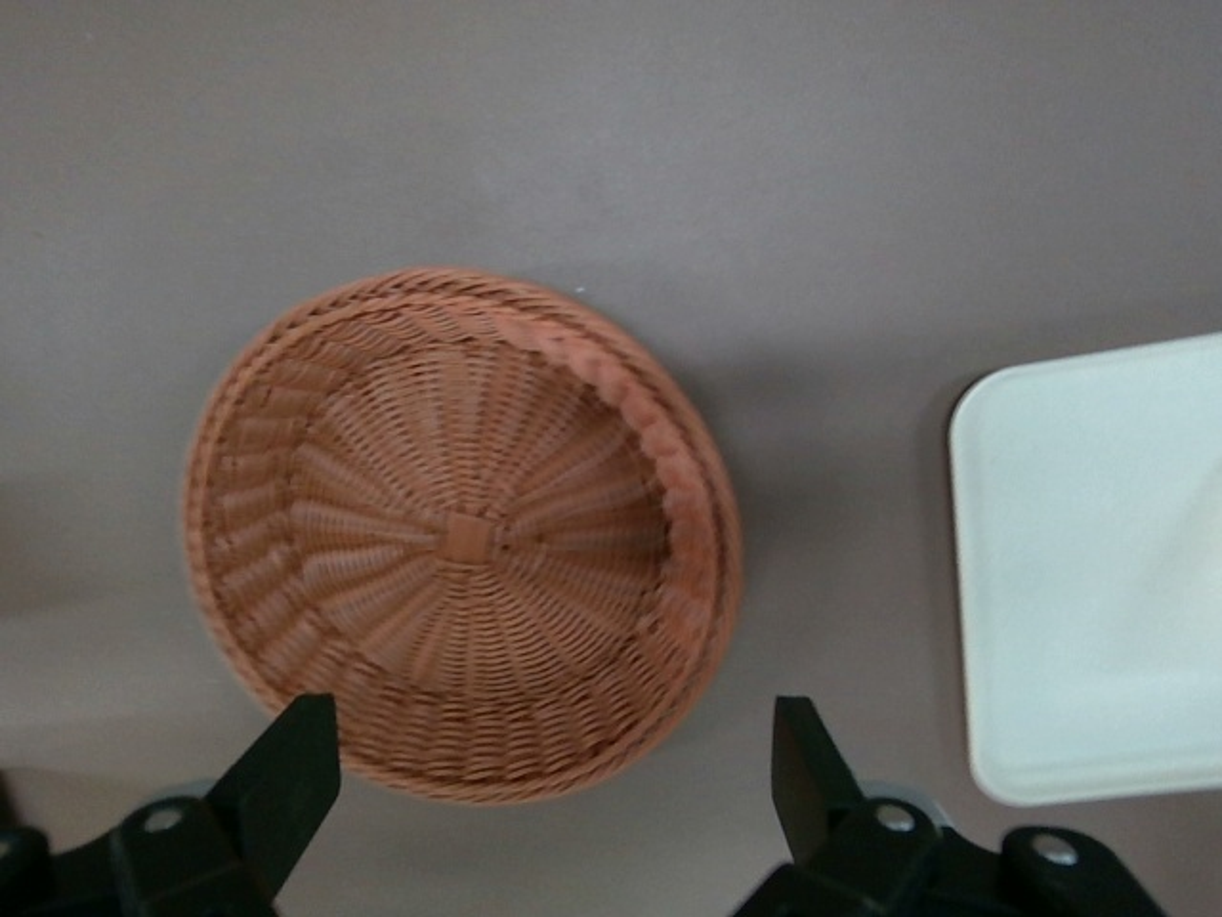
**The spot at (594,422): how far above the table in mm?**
About 15 mm.

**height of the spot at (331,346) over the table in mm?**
About 40 mm.

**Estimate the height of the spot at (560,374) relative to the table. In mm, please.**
About 16 mm.

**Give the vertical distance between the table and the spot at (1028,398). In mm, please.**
About 0 mm.

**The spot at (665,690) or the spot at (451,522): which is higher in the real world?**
The spot at (665,690).

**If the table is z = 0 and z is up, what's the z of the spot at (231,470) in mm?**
About 42 mm.

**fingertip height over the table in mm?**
About 260 mm.

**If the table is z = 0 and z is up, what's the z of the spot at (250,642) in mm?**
About 47 mm.

